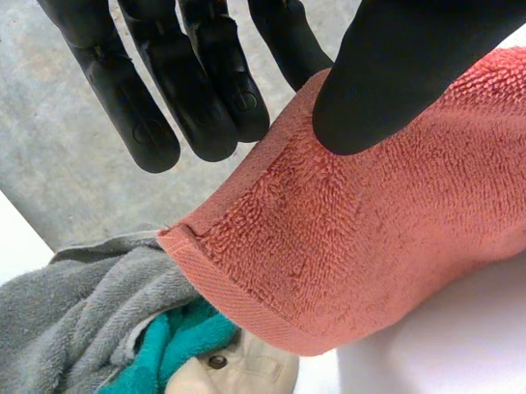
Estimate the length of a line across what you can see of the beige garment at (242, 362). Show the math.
Real size ≈ 8.9 cm
Opposite edges: (187, 362), (298, 362)
Size in pixels = 298 - 187 = 111 px
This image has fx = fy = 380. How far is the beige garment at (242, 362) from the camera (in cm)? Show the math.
Depth = focal length × real size / size in pixels = 380 × 8.9 / 111 = 30.5 cm
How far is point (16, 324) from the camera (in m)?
0.329
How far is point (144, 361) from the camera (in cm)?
28.6
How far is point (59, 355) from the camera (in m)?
0.305
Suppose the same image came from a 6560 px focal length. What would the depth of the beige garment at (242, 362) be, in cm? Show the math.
Depth = focal length × real size / size in pixels = 6560 × 8.9 / 111 = 526.0 cm
